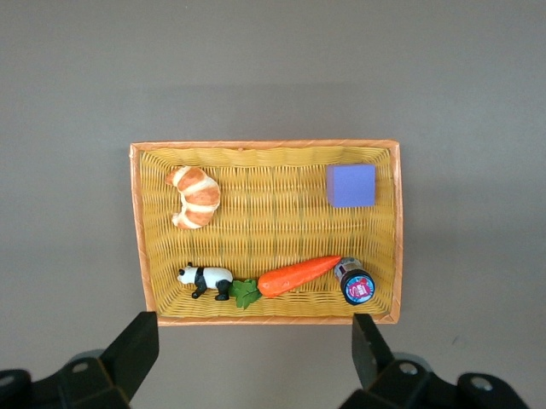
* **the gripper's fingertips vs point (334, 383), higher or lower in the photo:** higher
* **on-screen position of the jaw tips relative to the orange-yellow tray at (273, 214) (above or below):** below
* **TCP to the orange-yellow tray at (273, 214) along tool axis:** 15.4 inches
